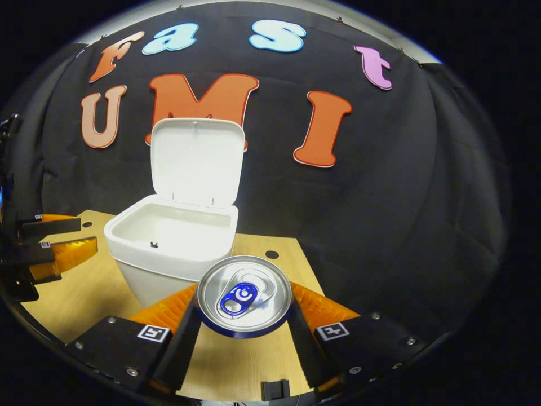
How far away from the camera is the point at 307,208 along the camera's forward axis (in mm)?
679

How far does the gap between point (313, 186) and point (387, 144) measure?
365 millimetres

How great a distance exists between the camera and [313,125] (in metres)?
0.509

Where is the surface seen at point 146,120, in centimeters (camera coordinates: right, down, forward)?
(-39.0, -31.9, 43.3)

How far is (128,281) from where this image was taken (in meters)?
0.211

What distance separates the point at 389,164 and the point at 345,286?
61.3cm

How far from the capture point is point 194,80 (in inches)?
15.33

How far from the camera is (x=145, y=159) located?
0.510 meters

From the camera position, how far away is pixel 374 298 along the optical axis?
605mm

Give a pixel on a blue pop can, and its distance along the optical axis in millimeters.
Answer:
[245, 296], 105 millimeters

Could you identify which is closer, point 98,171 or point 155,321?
point 155,321

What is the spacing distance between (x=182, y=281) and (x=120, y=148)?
61.6cm

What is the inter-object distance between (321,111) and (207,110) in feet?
1.138

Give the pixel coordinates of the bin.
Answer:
(171, 248)

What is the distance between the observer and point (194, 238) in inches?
14.82

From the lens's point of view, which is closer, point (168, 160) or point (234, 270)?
point (234, 270)

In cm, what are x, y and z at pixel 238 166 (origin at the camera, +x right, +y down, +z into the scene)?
(-5.8, -7.7, 32.8)

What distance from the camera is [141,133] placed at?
456mm

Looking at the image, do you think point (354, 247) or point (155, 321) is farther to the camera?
point (354, 247)
